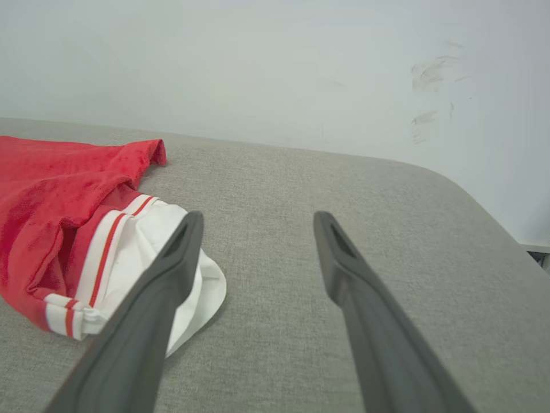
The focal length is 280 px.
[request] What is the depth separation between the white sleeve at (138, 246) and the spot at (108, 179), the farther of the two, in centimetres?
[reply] 3.5 cm.
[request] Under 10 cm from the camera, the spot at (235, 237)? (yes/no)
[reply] No.
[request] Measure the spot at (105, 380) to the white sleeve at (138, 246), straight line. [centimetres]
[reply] 16.4 cm.
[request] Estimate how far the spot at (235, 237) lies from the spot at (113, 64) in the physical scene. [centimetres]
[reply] 52.5 cm.
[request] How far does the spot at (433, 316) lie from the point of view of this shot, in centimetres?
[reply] 22.2 cm.
